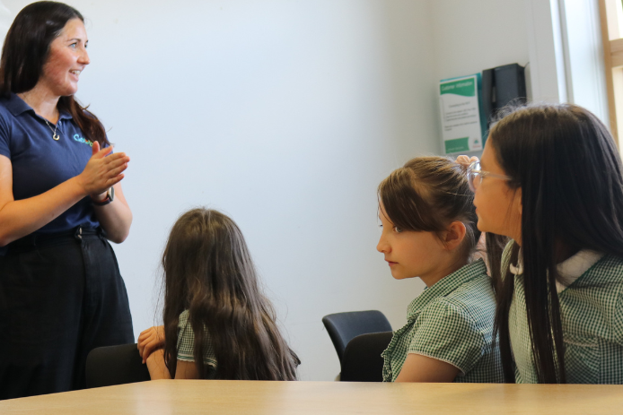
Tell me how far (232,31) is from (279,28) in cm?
30

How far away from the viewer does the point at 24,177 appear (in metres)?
2.01

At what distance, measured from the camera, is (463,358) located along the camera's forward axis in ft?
4.67

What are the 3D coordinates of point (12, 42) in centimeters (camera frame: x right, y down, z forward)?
(-81, -45, 211)

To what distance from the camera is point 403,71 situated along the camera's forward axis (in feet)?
15.0

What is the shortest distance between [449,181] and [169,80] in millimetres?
2126

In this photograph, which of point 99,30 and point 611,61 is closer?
point 99,30

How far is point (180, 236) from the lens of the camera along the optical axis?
6.71ft

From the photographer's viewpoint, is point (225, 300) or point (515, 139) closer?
point (515, 139)

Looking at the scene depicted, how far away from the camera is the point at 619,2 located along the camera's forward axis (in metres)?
4.27

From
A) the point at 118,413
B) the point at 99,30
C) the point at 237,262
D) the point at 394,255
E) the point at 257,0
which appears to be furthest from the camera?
the point at 257,0

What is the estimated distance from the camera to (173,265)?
2040 mm

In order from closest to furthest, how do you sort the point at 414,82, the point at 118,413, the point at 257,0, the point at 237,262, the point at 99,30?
the point at 118,413, the point at 237,262, the point at 99,30, the point at 257,0, the point at 414,82

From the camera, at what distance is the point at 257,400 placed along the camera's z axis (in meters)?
1.07

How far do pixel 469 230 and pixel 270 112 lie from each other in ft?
7.60

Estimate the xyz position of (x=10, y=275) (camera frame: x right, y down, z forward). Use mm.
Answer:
(-757, 171, 1984)

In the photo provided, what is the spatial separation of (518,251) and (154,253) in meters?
2.28

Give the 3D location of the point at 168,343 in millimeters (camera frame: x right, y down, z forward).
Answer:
(-341, 324, 1884)

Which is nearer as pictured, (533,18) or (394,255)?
(394,255)

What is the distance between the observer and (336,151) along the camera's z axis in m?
4.18

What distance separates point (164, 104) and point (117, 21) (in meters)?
0.41

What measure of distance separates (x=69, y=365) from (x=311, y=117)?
7.68 feet

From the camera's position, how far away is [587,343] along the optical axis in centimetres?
125
